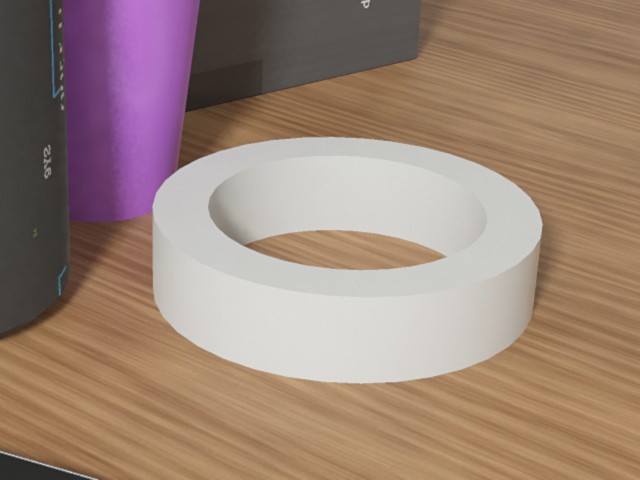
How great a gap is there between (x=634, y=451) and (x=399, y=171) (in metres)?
0.127

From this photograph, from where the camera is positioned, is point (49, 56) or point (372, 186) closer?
point (49, 56)

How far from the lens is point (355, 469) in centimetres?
35.9

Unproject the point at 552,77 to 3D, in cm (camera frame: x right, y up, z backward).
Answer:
(9.0, 6.3, -61.2)

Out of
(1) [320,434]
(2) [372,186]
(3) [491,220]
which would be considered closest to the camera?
(1) [320,434]

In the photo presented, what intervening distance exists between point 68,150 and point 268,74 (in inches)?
5.24

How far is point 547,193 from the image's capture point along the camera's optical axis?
1.667 feet

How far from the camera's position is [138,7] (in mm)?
441

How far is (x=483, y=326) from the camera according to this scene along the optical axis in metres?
0.402

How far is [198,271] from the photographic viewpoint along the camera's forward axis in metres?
0.399

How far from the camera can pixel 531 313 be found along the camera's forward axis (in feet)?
1.405

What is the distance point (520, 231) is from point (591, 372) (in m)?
0.044

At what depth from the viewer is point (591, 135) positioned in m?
0.557

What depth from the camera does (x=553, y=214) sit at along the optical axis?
0.493m

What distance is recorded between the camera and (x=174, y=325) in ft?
1.362

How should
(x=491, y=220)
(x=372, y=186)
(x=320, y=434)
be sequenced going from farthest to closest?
(x=372, y=186), (x=491, y=220), (x=320, y=434)

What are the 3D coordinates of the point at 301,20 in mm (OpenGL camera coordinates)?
(-7, 80, -579)

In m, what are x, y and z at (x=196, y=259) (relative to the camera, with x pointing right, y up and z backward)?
(-0.031, -0.005, -0.399)

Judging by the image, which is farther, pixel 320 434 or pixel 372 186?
pixel 372 186

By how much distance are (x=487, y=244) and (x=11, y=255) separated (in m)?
0.122

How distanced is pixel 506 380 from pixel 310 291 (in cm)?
5.6

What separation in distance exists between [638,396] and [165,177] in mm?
164

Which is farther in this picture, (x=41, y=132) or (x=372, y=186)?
(x=372, y=186)
